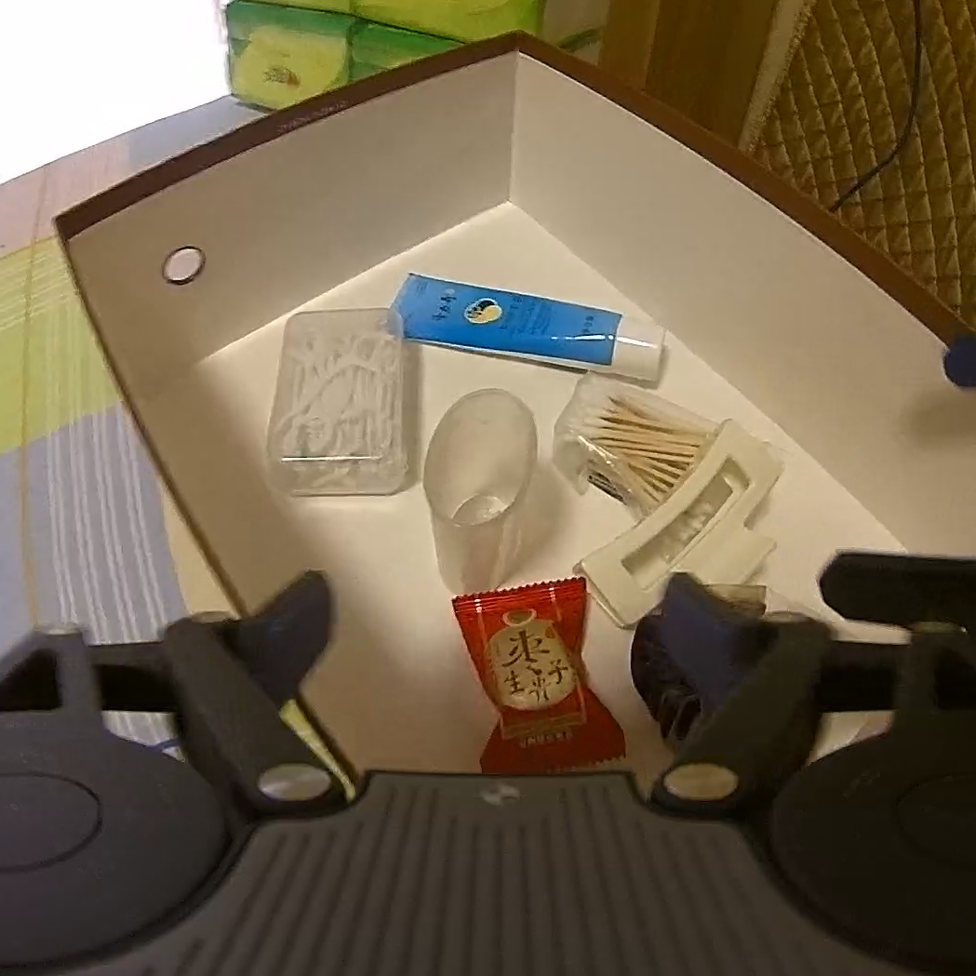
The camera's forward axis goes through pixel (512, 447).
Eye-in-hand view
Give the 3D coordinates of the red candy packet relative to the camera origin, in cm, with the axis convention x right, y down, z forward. (0.7, 7.9, 24.1)
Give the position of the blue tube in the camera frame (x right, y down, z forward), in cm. (-3.1, -5.2, 34.5)
